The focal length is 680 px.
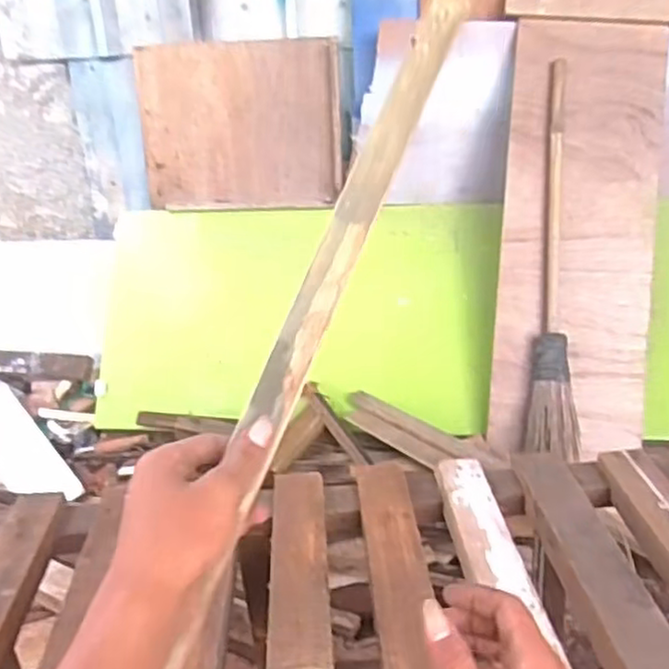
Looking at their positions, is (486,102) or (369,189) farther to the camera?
(486,102)

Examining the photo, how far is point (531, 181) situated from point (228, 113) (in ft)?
2.483

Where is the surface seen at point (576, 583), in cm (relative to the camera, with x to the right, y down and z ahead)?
(24.1, 24.9, 68.2)

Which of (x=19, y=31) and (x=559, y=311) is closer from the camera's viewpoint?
(x=559, y=311)

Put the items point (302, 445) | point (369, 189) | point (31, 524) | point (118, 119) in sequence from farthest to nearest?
1. point (118, 119)
2. point (302, 445)
3. point (31, 524)
4. point (369, 189)

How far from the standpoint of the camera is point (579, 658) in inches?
30.46

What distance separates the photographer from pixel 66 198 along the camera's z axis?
190.9 cm

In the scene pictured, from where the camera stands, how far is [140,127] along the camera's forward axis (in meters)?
1.787

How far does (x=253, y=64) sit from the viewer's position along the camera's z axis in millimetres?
1650

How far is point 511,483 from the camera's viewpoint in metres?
0.854

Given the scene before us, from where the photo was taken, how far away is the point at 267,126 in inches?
66.95

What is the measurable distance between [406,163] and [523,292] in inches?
18.52

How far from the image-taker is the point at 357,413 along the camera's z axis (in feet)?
5.125

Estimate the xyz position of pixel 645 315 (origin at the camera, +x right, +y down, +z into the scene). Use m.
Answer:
(0.658, -0.040, 1.446)

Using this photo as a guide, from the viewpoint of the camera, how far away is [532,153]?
4.914 ft

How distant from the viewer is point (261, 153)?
172.9 centimetres

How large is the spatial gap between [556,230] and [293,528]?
994mm

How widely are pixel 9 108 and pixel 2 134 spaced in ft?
0.267

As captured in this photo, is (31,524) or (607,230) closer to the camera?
(31,524)

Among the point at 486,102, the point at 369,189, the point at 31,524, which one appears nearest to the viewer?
the point at 369,189

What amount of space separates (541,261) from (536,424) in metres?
0.353

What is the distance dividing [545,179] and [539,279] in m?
0.221

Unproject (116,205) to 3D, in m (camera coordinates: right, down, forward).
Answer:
(-0.603, -0.356, 1.892)
